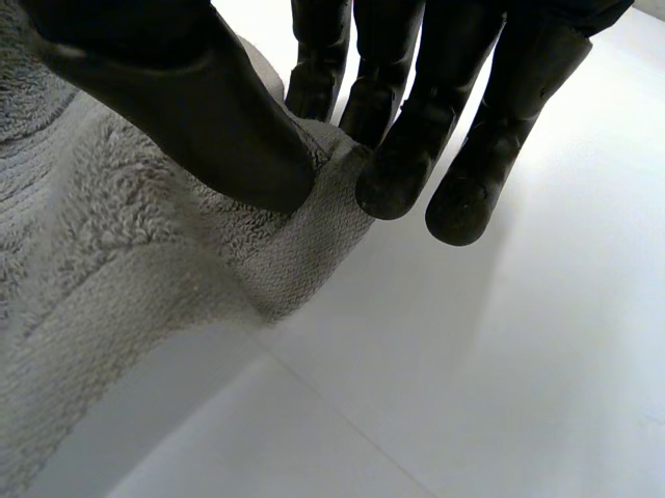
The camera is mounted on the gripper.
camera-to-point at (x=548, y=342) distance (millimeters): 193
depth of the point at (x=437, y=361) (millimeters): 178
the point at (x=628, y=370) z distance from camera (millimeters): 194
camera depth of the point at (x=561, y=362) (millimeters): 190
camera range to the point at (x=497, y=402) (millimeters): 176
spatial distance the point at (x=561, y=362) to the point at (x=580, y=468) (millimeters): 44
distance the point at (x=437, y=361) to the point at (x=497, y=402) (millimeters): 30
